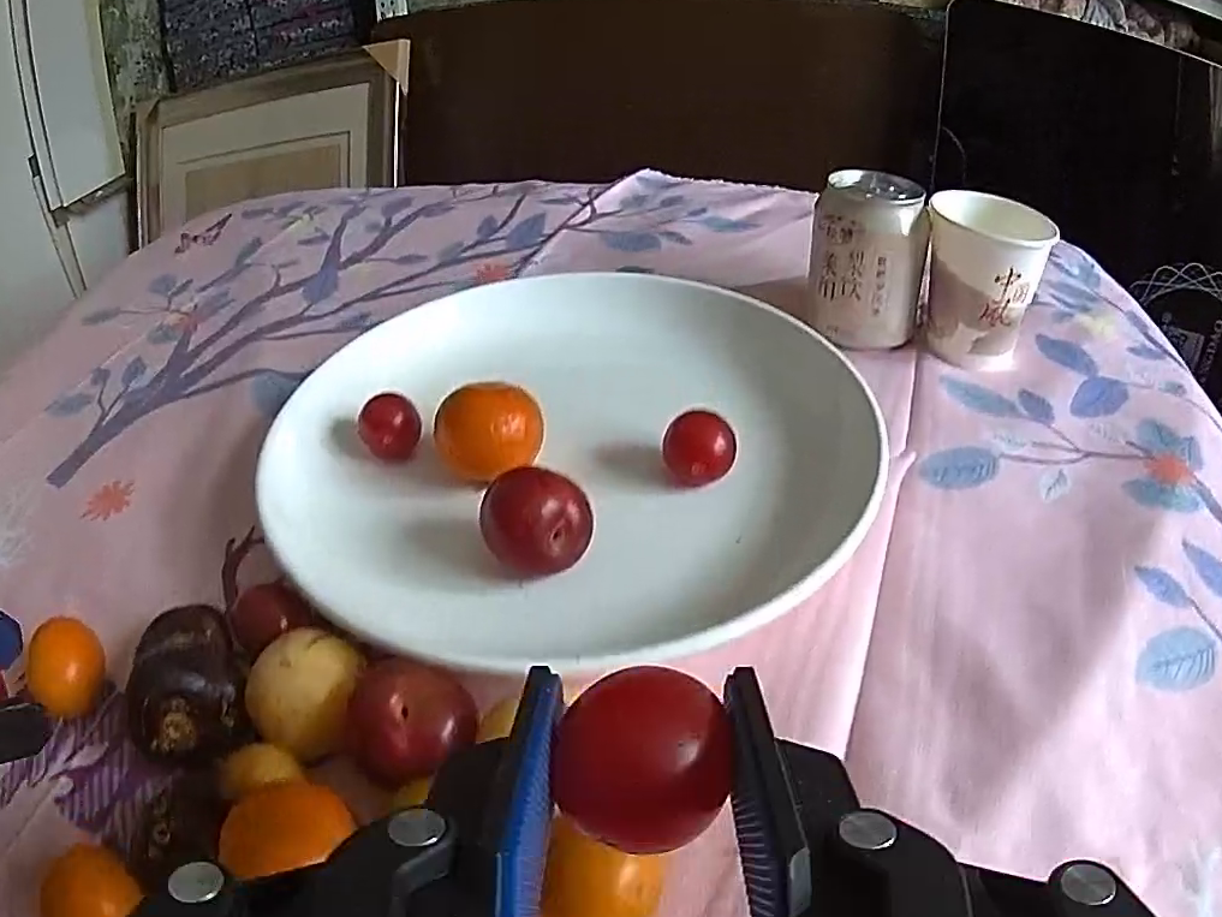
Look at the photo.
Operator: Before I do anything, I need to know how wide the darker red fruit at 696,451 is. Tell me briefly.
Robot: 2.9 cm
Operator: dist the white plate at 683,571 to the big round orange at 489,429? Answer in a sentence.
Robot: It's about 9.2 cm.
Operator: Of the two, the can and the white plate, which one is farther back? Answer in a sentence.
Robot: The can is further away.
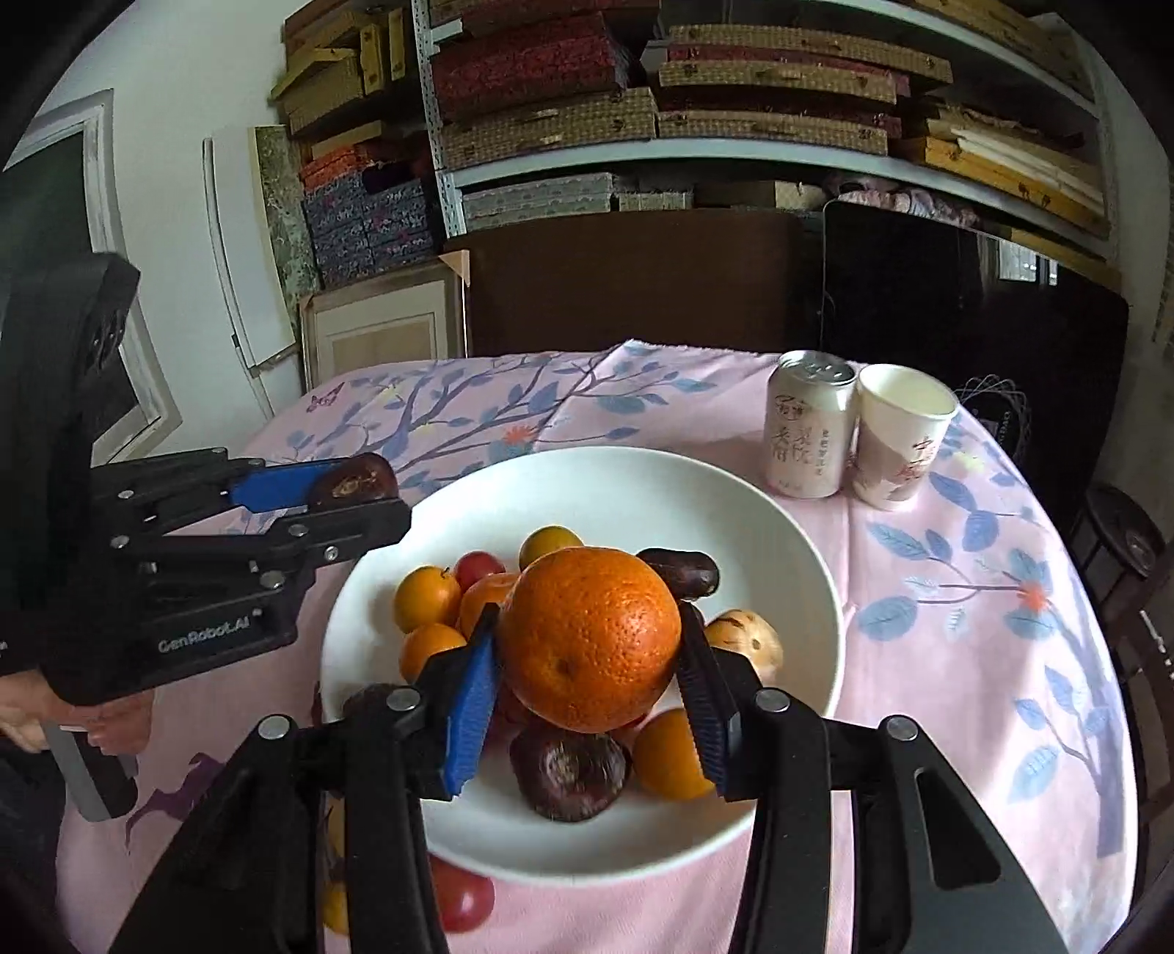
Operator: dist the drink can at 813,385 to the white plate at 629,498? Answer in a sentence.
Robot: It's about 13.7 cm.
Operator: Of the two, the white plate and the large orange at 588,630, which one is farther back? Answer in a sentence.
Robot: The white plate is further away.
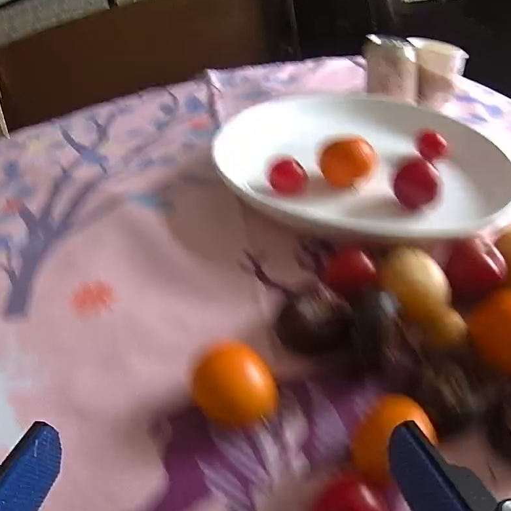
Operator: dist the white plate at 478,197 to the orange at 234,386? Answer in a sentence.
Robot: It's about 25.8 cm.
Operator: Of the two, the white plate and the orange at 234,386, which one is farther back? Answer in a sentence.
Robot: The white plate is further away.
